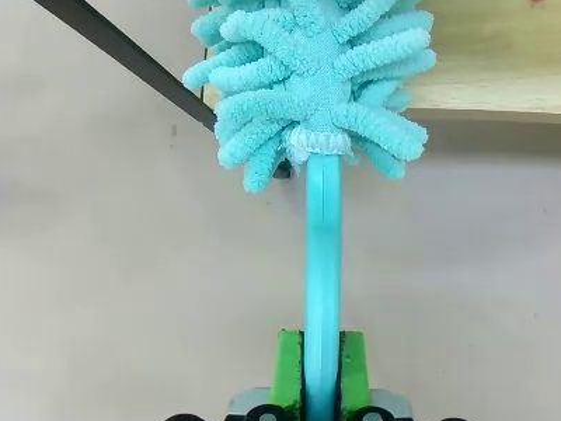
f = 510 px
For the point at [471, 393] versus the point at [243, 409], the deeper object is the point at [471, 393].
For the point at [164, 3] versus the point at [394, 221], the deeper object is the point at [164, 3].
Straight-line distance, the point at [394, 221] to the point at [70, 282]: 273 millimeters.
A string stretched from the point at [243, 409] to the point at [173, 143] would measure 313 millimeters.
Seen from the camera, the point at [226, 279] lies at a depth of 380 millimeters.
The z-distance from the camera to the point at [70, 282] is 409 millimeters.
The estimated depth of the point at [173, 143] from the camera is 398 millimeters.
